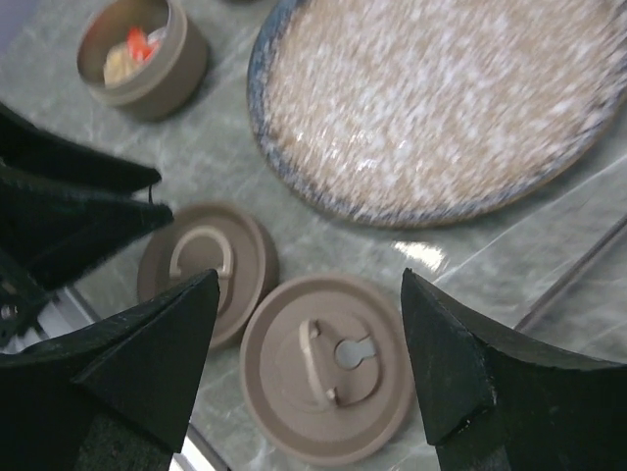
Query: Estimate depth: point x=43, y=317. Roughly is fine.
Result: 35 centimetres
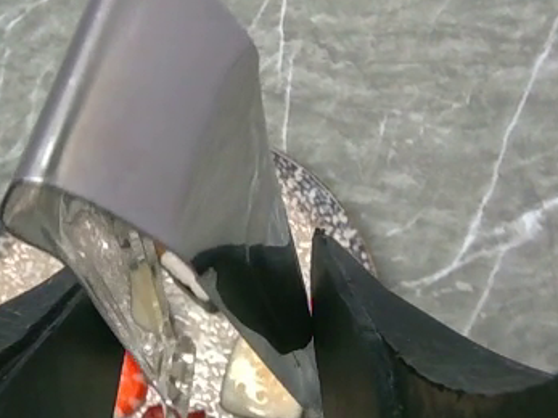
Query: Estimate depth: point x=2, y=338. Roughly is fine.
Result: 8 centimetres
